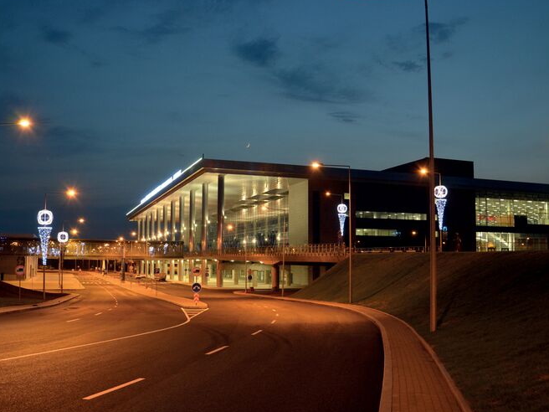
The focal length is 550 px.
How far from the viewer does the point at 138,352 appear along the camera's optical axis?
15837 millimetres

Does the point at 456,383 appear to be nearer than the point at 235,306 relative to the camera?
Yes

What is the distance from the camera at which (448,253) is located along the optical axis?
40.0m

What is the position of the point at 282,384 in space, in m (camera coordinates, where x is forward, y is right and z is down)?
(11.58, 0.17, 3.80)

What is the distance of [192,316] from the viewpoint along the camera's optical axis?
3106 cm

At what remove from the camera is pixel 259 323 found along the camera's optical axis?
26.8m

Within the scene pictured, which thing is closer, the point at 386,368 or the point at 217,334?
the point at 386,368

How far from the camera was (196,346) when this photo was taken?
57.7 ft

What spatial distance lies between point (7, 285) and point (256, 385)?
47.5m

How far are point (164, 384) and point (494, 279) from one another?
63.0ft

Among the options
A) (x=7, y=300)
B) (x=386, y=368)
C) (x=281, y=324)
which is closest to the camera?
(x=386, y=368)

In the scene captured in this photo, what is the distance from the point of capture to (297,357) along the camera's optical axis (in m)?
15.5

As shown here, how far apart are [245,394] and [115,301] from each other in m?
37.4

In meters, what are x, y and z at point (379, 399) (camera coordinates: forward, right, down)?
(10.45, 1.99, 3.67)

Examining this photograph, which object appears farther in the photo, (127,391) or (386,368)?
(386,368)

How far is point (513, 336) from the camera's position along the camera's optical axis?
47.8 feet

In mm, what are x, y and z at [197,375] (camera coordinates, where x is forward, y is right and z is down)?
(12351, -1745, 3867)

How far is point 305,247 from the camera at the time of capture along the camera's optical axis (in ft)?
243

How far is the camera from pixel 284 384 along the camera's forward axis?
456 inches

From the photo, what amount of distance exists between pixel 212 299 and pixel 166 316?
73.6 ft

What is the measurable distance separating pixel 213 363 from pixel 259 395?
3991 mm

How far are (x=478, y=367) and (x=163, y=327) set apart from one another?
1518cm

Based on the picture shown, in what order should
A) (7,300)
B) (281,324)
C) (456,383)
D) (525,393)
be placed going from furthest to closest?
(7,300), (281,324), (456,383), (525,393)
